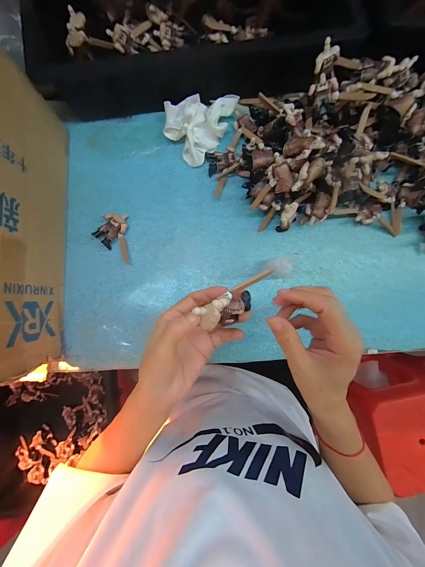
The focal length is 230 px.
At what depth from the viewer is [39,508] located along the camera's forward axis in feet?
0.766

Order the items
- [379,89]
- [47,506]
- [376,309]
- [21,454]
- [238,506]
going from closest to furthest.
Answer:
[238,506], [47,506], [379,89], [376,309], [21,454]

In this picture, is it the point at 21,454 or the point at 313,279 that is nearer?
the point at 313,279

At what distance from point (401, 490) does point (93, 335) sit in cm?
91.6

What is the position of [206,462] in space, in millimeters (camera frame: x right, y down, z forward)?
(-6, 179, 229)

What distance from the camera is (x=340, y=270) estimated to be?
1.222ft

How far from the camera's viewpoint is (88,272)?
1.190 feet

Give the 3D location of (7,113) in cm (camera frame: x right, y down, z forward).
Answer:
(-22.7, -18.8, 25.2)

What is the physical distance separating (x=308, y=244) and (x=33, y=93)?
434mm

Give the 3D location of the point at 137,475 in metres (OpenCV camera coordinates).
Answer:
(-0.081, 0.208, 0.246)

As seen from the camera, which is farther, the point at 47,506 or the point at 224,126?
the point at 224,126

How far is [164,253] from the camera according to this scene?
36.7 cm

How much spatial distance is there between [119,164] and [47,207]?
5.14 inches

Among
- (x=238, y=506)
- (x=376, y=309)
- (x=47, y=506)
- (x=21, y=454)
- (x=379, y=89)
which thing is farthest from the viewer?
(x=21, y=454)

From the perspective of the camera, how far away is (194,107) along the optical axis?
0.339 m

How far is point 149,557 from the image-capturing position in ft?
0.550

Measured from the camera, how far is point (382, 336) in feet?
1.213

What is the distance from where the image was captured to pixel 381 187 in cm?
34.2

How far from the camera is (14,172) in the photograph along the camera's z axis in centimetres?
26.1

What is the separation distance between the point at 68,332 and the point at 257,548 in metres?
0.340

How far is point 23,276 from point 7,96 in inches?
7.87

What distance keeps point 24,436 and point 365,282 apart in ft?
3.000
